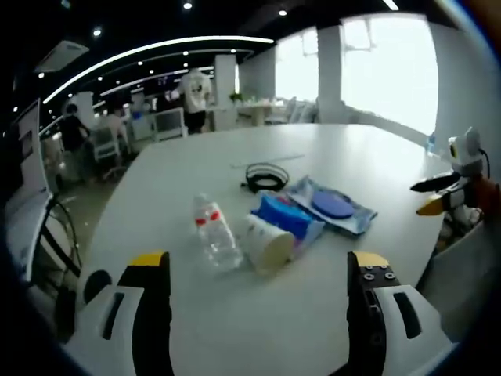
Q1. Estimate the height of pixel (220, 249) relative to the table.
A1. 3.2cm

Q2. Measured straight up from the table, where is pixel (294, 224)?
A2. 3.7cm

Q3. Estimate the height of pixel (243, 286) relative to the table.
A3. 0.0cm

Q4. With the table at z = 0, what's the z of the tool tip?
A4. 12.2cm

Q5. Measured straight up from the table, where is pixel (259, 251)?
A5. 5.1cm

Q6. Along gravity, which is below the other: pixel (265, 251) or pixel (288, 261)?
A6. Pixel (288, 261)

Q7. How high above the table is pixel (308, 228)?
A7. 4.2cm

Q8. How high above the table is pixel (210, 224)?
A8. 5.2cm

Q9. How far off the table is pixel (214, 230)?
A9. 5.0cm

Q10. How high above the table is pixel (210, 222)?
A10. 5.3cm

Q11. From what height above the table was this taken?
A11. 22.9cm

